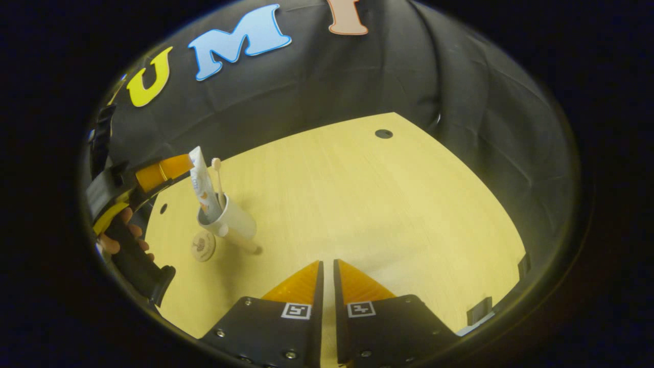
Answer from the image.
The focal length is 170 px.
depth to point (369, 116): 51.9 centimetres
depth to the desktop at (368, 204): 29.7 centimetres
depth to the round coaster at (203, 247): 28.4 centimetres
